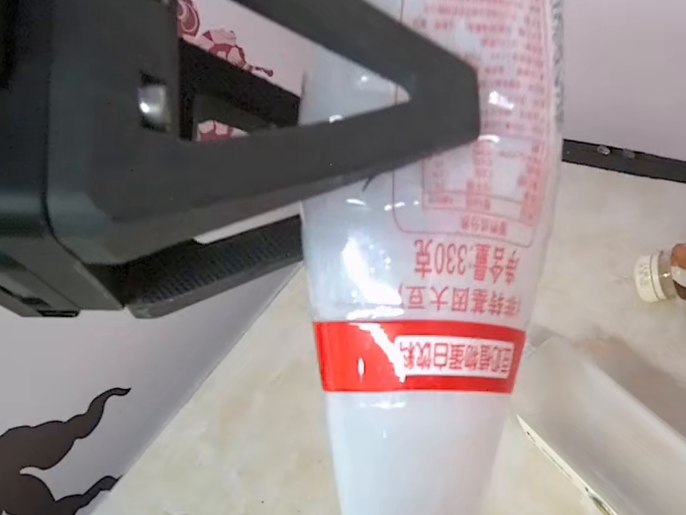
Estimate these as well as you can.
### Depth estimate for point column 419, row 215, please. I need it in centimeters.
about 14 cm

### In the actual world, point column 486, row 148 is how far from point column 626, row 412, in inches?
about 11 in

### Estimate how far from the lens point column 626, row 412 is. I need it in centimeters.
about 36 cm

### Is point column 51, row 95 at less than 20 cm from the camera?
yes

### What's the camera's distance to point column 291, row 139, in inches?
about 5 in

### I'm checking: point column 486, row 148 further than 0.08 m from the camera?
yes

